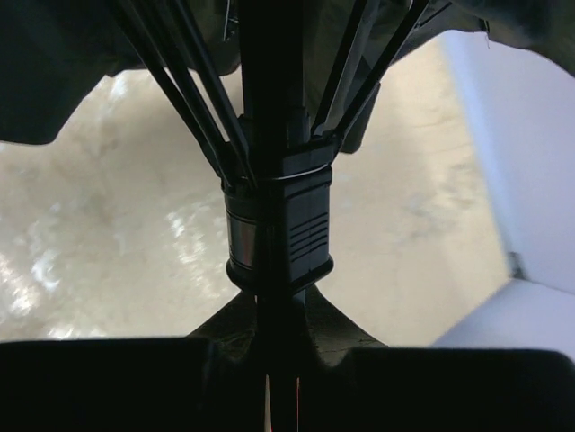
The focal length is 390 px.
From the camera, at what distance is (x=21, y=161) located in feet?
1.30

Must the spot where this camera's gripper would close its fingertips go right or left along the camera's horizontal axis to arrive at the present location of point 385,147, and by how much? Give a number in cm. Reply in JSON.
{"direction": "right", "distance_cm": 14.7}

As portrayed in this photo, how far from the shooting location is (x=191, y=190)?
46.8 centimetres

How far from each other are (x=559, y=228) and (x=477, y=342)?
224 mm

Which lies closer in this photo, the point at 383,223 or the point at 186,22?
the point at 186,22

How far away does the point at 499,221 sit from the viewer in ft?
2.25

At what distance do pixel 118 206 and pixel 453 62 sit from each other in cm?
53.7

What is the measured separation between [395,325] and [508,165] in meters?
0.32

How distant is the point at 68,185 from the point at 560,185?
2.180 feet

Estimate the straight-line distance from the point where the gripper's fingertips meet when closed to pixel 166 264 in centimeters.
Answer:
34.7

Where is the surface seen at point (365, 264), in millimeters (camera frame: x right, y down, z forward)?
(115, 71, 577)

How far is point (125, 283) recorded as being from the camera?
446mm

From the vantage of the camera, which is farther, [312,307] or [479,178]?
[479,178]

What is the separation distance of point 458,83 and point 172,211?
0.48 m

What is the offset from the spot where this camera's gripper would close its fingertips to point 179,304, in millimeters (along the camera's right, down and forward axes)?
(-130, 80, 325)

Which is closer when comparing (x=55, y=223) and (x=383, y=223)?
(x=55, y=223)

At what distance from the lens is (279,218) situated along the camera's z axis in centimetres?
9.9

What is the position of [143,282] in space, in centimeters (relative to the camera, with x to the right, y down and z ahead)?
(-16.9, 7.7, 45.4)

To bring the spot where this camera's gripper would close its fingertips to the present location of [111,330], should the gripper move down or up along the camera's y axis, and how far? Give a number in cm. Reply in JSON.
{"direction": "down", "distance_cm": 10.3}

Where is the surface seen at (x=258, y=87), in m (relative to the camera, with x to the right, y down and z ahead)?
(-0.007, -0.030, 0.092)

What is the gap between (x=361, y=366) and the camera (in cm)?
3.4

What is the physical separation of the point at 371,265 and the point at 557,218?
310mm

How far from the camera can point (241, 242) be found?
105mm

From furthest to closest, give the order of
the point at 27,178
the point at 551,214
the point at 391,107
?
1. the point at 551,214
2. the point at 391,107
3. the point at 27,178

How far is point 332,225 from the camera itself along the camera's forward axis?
0.55 m

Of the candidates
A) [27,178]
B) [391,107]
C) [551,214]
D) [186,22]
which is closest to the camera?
[186,22]

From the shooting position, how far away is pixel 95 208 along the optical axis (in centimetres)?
42.8
